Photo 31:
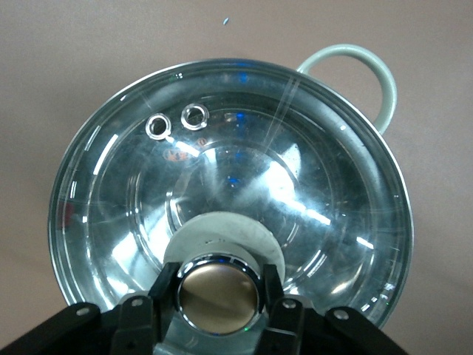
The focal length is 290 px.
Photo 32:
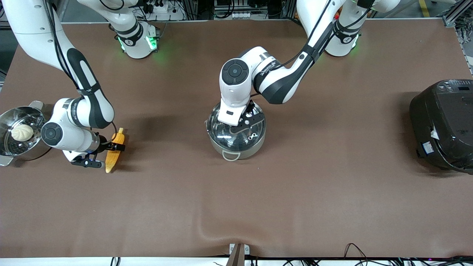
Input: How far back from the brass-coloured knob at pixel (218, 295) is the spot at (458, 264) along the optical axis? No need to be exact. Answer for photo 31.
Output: From the viewpoint, the spot at (458, 264) is farther than the brass-coloured knob at pixel (218, 295) by approximately 0.19 m.
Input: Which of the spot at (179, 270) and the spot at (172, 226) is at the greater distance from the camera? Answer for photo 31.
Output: Between the spot at (179, 270) and the spot at (172, 226), the object deeper in the scene is the spot at (172, 226).
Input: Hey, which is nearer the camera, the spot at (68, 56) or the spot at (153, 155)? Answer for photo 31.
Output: From the camera's viewpoint, the closer of the spot at (68, 56) and the spot at (153, 155) is the spot at (153, 155).
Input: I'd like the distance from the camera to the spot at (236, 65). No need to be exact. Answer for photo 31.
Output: The z-distance from the camera to the spot at (236, 65) is 0.16 m.
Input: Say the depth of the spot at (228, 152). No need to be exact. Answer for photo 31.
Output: Along the camera's viewing axis, the spot at (228, 152) is 0.21 m out.
